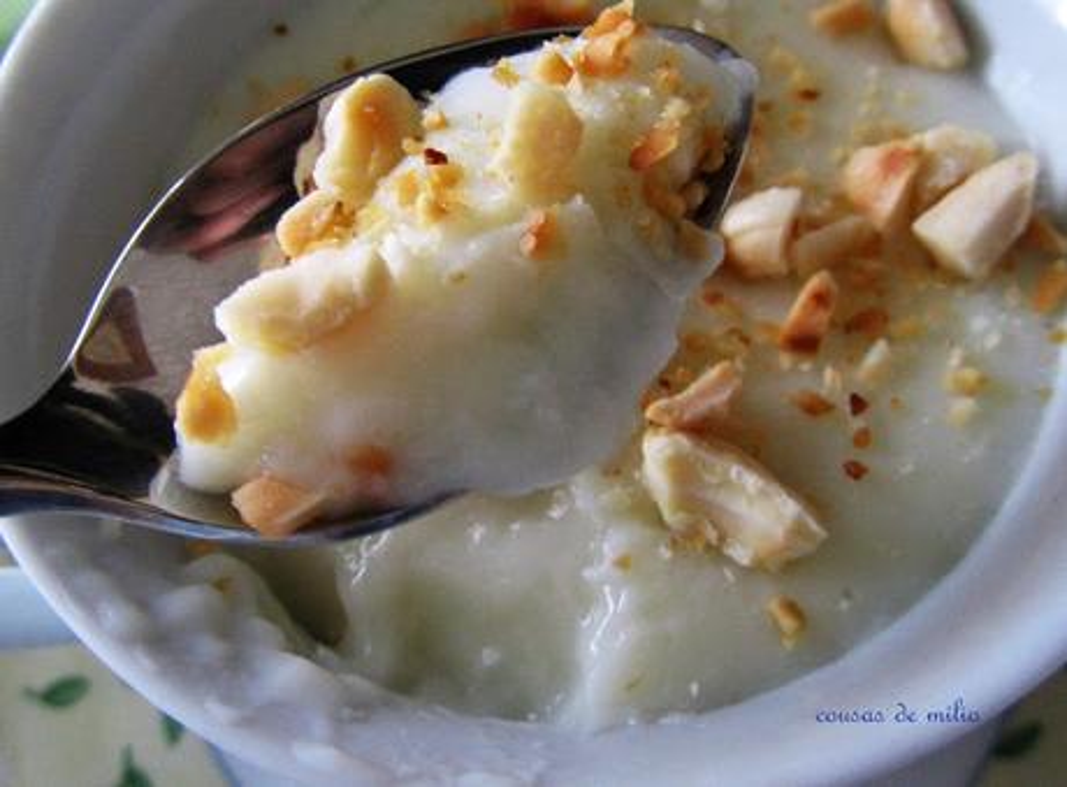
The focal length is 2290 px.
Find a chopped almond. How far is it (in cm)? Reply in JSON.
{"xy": [727, 500], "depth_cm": 16.4}
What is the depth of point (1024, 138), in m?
0.189
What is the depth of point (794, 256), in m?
0.177
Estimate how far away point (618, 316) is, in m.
0.157
